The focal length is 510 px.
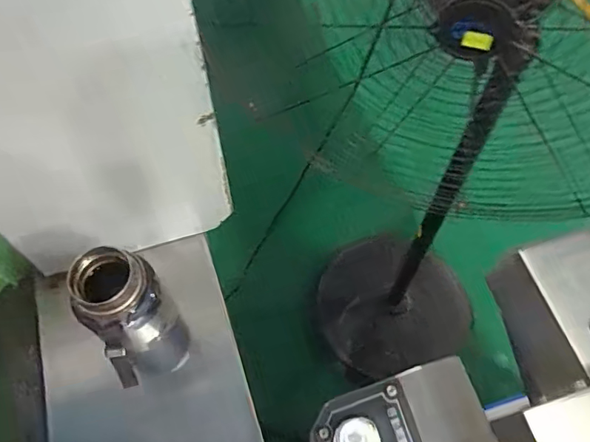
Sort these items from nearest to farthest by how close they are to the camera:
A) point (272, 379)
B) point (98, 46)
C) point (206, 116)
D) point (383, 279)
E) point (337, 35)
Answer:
point (98, 46), point (206, 116), point (337, 35), point (272, 379), point (383, 279)

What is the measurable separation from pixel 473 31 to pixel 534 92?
242mm

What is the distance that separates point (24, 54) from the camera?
0.38 m

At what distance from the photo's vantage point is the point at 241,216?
87.7 cm

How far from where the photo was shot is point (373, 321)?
1334 mm

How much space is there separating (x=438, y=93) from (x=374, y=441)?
0.48m

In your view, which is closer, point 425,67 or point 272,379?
point 425,67

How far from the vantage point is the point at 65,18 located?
1.222 ft

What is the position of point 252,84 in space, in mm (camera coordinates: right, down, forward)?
(-59, -188, 710)

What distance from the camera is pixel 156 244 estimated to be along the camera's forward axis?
0.73m

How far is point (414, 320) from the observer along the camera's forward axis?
131.9 cm

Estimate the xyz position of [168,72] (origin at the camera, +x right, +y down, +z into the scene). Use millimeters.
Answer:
(-112, -132, 457)

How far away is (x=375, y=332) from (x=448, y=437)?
2.879 feet

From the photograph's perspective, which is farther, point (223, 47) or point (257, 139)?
point (257, 139)

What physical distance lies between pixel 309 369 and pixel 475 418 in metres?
0.69

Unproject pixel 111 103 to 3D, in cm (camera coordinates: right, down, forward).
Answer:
(-16.2, -10.3, 45.2)

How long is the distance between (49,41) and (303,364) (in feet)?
2.94

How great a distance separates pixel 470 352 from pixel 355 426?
0.94 metres

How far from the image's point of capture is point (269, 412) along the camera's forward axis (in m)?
1.10

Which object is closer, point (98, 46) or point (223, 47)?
point (98, 46)

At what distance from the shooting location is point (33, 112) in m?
0.43

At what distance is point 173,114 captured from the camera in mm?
500

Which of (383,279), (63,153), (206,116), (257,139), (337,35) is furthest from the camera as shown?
(383,279)
